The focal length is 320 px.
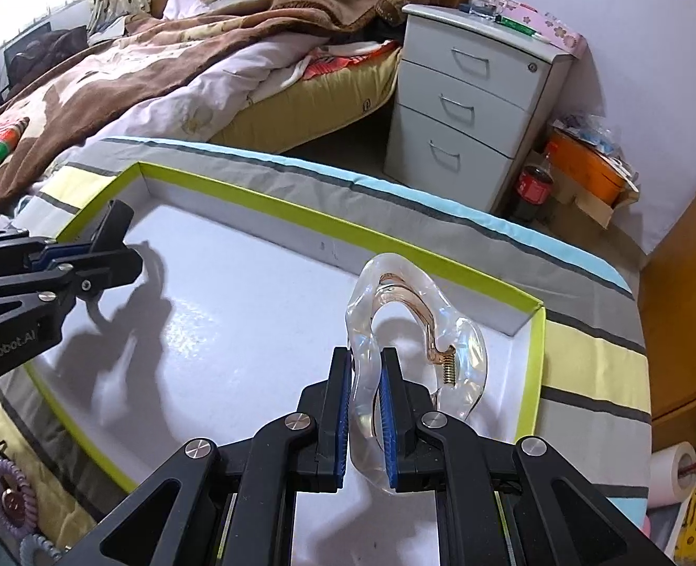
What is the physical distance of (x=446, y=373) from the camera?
0.363 ft

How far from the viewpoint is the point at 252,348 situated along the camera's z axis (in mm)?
151

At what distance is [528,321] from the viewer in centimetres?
14.6

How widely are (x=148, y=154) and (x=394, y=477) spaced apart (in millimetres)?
319

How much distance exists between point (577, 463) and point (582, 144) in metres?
1.01

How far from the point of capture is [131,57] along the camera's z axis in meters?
0.68

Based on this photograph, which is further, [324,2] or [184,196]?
[324,2]

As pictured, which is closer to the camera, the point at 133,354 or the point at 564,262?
the point at 133,354

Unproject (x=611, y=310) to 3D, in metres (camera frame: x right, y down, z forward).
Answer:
(0.192, 0.021, 0.178)

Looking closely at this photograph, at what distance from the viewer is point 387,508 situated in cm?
11.2

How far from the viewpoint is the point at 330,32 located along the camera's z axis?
2.188 feet

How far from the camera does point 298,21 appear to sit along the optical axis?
581 mm

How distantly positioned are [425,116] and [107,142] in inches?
30.73

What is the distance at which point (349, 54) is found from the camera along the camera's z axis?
0.71 metres

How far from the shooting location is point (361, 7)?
71.3 centimetres

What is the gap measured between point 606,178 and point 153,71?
1.28 metres

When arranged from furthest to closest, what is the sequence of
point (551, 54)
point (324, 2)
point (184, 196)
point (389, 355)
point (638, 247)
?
point (638, 247)
point (324, 2)
point (551, 54)
point (184, 196)
point (389, 355)

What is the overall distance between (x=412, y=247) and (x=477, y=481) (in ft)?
0.38

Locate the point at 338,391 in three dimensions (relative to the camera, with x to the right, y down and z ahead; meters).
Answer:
(-0.003, 0.032, 0.091)

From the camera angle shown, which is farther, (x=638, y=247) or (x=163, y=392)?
(x=638, y=247)

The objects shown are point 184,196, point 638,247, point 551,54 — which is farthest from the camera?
point 638,247

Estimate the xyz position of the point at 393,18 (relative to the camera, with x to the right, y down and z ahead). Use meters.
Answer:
(0.118, -0.736, 0.671)

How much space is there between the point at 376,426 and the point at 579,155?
101.3 cm
